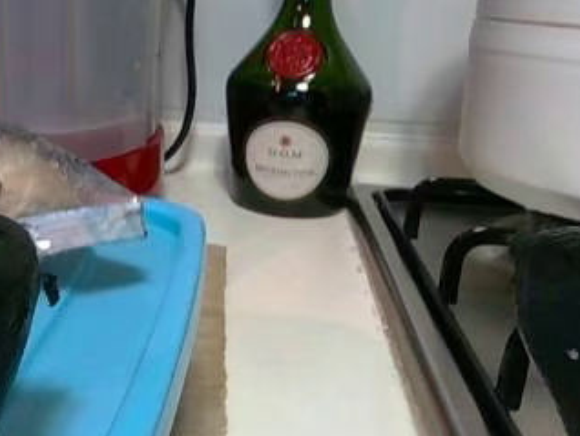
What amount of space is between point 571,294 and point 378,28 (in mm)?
499

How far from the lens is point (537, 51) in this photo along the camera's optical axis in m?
0.376

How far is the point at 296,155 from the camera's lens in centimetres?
48.2

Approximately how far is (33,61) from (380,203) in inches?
9.83

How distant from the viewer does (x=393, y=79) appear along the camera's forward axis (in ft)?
1.884

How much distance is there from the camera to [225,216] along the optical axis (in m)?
0.489

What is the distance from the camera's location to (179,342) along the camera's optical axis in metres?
0.163

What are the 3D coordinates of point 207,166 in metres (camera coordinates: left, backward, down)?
(0.065, -0.569, -0.040)

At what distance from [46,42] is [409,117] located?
304mm

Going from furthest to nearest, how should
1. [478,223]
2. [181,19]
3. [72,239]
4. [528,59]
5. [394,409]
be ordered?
[181,19], [478,223], [528,59], [394,409], [72,239]

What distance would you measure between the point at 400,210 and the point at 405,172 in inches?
3.02

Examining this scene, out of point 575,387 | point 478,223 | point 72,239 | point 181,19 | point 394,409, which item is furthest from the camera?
point 181,19

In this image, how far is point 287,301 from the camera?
372 millimetres

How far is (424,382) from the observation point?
11.62 inches

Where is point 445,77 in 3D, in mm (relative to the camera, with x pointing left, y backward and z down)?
(-118, -574, -108)

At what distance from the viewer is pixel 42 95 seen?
0.378m

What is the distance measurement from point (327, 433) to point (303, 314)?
0.098 m

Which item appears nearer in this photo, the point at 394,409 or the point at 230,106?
the point at 394,409

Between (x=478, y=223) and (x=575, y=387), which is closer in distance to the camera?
(x=575, y=387)

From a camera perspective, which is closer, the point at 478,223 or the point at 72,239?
the point at 72,239

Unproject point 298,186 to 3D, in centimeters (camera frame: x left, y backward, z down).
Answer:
(-0.5, -49.0, -2.1)

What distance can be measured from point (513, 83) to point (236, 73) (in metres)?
0.188

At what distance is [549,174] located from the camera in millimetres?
376
